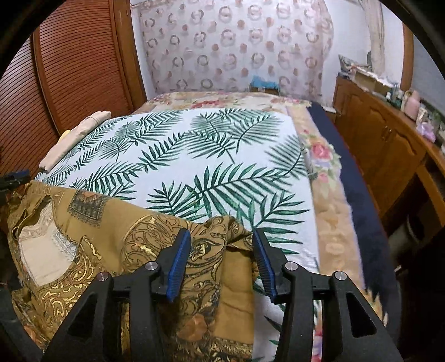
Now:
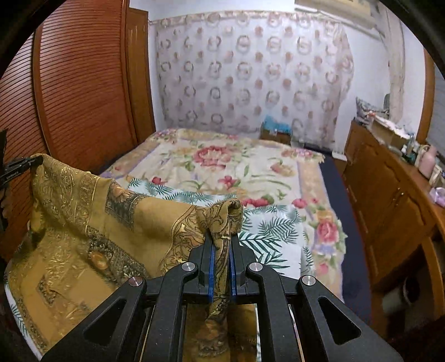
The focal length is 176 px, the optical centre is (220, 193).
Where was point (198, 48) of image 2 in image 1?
[182, 22]
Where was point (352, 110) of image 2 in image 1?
[336, 67]
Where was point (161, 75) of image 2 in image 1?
[149, 51]
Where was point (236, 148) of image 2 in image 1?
[227, 100]
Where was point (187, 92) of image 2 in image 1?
[175, 63]
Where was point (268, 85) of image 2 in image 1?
[252, 48]
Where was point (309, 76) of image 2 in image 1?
[291, 37]
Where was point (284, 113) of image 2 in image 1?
[271, 72]
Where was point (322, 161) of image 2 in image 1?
[309, 105]
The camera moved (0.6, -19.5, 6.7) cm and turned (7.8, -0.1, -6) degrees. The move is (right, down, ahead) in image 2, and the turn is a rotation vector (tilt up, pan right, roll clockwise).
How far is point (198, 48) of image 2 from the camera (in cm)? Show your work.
Same point in image 1: (182, 22)
Lens distortion: too large to triangulate
Estimated depth ≈ 139.6 cm
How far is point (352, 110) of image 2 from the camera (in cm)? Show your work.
Same point in image 1: (336, 67)
Lens distortion: too large to triangulate
Estimated depth ≈ 134.0 cm
